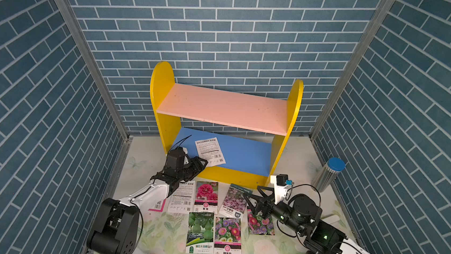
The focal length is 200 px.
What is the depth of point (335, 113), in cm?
106.5
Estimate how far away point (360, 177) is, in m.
0.88
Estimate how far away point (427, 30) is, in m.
0.61
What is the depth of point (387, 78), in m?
0.75
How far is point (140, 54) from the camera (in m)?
0.89
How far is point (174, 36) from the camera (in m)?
0.83
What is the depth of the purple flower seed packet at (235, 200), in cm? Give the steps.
Physical span ~ 15.7 cm
Opposite edges: (230, 215), (240, 186)
Apparent span = sqrt((240 - 230)**2 + (215 - 186)**2) = 31 px
Depth = focal length * physical span / apparent span = 200 * 15.7 / 31 = 101.3 cm
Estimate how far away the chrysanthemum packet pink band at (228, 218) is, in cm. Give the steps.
Physical span ~ 11.6 cm
Opposite edges: (216, 216), (241, 219)
Apparent span = sqrt((241 - 216)**2 + (219 - 216)**2) = 25 px
Depth = focal length * physical span / apparent span = 200 * 11.6 / 25 = 92.8 cm
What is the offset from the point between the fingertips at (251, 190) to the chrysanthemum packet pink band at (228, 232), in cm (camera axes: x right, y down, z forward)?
-7.1, 21.2, 15.2
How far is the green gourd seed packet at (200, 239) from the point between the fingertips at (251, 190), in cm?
32.6
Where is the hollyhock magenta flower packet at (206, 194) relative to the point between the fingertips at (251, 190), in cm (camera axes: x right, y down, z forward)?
-16.7, 7.3, 27.3
